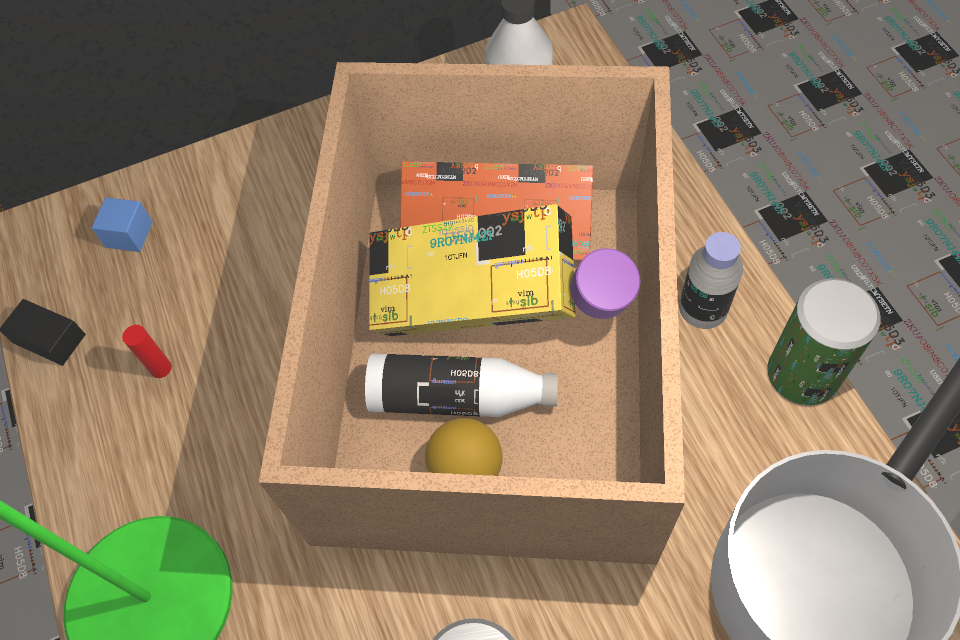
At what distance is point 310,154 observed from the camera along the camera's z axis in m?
1.03

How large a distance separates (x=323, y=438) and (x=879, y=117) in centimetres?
149.1

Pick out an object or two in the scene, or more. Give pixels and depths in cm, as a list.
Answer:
- box [472,272]: 83.6 cm
- bottle [711,281]: 83.1 cm

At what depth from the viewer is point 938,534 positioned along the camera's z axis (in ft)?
2.35

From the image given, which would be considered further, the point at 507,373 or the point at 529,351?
the point at 529,351

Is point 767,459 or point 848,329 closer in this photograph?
point 848,329

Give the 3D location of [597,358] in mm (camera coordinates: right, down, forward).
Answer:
(111, 36, 888)

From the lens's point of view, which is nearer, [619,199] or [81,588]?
[81,588]

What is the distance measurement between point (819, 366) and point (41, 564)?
128.2 centimetres

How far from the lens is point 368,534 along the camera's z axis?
77.4 cm

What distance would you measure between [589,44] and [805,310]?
0.46m

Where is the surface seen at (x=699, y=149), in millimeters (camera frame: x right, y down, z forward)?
(431, -335, 1846)

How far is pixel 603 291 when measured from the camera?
2.603 ft

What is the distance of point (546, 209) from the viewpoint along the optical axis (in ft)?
2.68

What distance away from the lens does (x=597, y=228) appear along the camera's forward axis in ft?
3.14

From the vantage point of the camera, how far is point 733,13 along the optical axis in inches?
79.29

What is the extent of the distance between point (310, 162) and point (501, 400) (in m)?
0.37

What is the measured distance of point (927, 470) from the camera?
151.5 centimetres
